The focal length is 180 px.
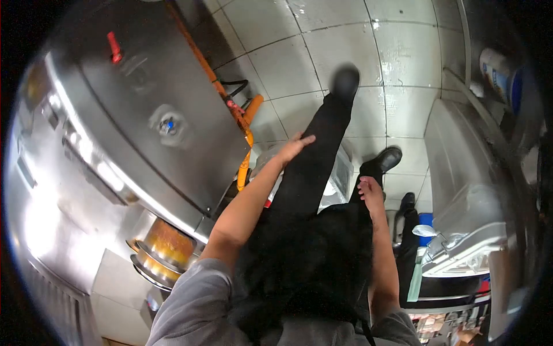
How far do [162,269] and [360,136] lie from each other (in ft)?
3.89

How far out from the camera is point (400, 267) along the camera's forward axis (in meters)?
0.90

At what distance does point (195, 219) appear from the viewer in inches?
19.65

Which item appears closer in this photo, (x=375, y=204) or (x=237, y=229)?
(x=237, y=229)

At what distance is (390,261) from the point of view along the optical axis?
36.8 cm

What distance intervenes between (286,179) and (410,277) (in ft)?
3.64

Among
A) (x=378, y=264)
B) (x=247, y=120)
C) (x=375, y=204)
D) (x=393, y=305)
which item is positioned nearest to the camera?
(x=393, y=305)

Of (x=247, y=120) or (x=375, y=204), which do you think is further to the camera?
(x=247, y=120)

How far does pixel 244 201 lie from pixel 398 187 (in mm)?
1151

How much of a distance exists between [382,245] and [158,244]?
0.81 metres

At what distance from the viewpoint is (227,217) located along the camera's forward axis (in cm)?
36.7

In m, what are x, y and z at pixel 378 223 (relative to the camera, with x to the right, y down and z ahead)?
(0.283, 0.135, 0.447)

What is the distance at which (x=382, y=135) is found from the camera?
849 mm

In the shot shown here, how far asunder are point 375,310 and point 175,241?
2.456 feet

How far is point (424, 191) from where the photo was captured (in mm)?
989

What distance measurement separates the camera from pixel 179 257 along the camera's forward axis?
2.029 feet

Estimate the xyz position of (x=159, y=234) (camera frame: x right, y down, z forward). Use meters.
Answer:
(-0.509, 0.241, 0.589)

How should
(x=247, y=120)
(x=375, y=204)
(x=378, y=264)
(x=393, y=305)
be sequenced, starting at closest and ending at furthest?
(x=393, y=305) < (x=378, y=264) < (x=375, y=204) < (x=247, y=120)

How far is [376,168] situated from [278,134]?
0.65 meters

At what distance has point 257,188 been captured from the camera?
41.7cm

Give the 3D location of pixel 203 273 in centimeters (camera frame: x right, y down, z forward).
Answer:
(-11.9, 14.8, 22.5)

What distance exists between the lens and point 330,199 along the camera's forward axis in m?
0.97
